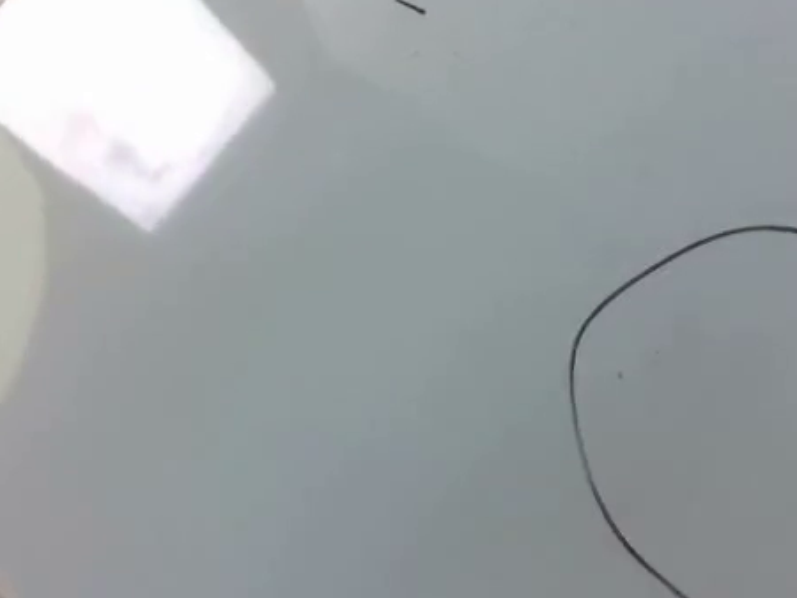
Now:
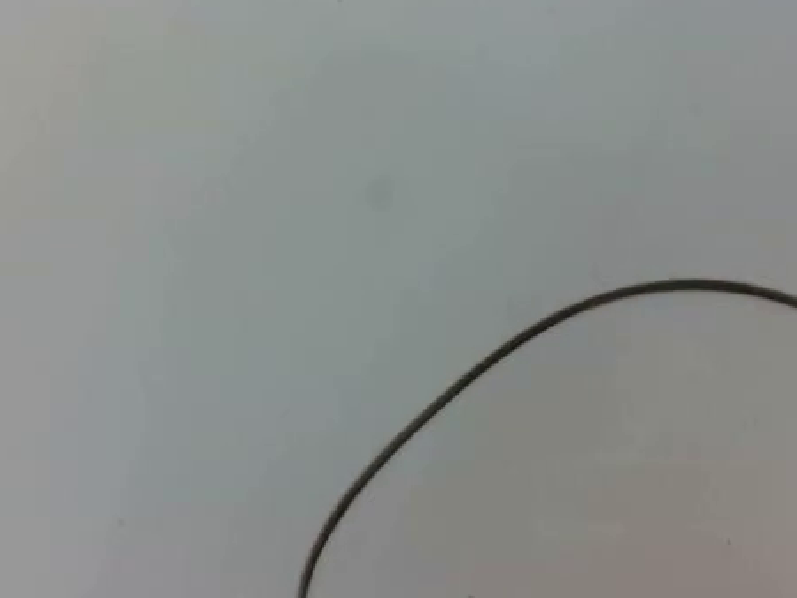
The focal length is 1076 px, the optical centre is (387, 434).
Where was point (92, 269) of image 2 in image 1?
[499, 190]
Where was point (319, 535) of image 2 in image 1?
[586, 317]
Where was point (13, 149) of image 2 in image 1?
[472, 135]
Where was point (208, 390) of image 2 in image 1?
[544, 248]
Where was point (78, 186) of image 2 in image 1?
[499, 154]
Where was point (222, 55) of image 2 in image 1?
[578, 108]
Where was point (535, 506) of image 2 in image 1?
[692, 318]
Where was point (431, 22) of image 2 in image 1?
[679, 106]
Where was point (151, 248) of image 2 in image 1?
[528, 185]
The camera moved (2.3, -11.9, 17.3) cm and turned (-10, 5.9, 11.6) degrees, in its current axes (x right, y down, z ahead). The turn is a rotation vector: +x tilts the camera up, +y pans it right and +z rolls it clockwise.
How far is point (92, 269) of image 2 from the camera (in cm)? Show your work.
In image 1: (499, 190)
Lens distortion: small
Corrected for the turn = (499, 190) rotated by (10, -5.9, -11.6) degrees = (318, -23)
Shift in y = -23 − 269 = -292 px
Pixels from centre = -23 − 434 = -457 px
Depth = (focal length × move down − pixels from centre × move ahead) / shift = (1076 × (-11.9) − (-457) × 17.3) / (-292) = (-12804.4 − (-7906.1)) / (-292) = -4898.3 / (-292) = 16.8 cm
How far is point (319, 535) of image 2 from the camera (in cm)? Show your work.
In image 1: (586, 317)
Lens distortion: small
Corrected for the turn = (586, 317) rotated by (10, -5.9, -11.6) degrees = (432, 97)
Shift in y = 97 − 535 = -438 px
Pixels from centre = 97 − 434 = -337 px
Depth = (focal length × move down − pixels from centre × move ahead) / shift = (1076 × (-11.9) − (-337) × 17.3) / (-438) = (-12804.4 − (-5830.1)) / (-438) = -6974.3 / (-438) = 15.9 cm
